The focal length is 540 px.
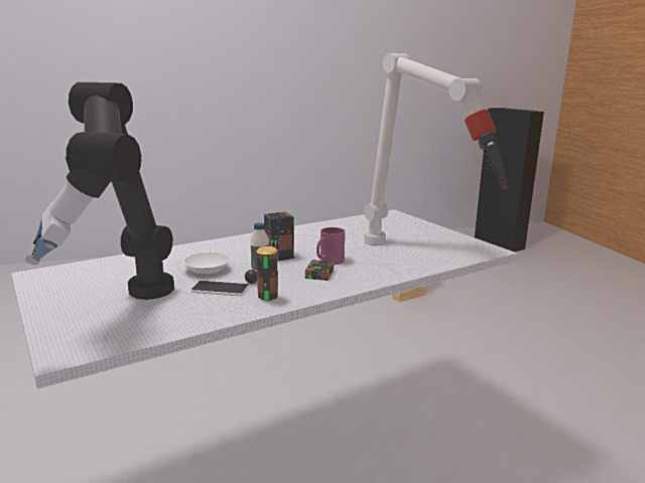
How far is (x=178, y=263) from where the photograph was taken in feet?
5.41

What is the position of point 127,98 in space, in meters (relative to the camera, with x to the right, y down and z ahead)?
(-0.428, -0.315, 1.191)

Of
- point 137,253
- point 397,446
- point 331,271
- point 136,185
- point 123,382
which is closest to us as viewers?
point 136,185

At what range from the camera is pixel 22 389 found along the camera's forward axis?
2.39 meters

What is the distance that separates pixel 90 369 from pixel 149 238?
365 millimetres

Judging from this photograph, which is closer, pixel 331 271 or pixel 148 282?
pixel 148 282

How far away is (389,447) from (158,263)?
47.02 inches

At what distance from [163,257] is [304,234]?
63.7 cm

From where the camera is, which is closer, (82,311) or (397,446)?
(82,311)

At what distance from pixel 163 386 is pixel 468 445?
4.331 ft

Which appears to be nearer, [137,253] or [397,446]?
[137,253]

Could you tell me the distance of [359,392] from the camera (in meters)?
2.40

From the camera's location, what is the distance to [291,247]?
1680 millimetres

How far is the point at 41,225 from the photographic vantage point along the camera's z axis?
105.5cm

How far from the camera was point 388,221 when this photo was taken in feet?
6.88

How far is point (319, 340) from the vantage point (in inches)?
111.99

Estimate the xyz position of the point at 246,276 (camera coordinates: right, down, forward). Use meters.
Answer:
(-0.208, 0.095, 1.485)

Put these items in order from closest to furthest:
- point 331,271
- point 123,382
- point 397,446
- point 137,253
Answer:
1. point 137,253
2. point 331,271
3. point 397,446
4. point 123,382

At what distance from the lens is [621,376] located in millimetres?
2550

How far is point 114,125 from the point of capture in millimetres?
1060

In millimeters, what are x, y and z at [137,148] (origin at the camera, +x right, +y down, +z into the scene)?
(-349, -176, 1026)

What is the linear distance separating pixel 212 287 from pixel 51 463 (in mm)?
1087

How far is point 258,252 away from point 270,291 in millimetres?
107
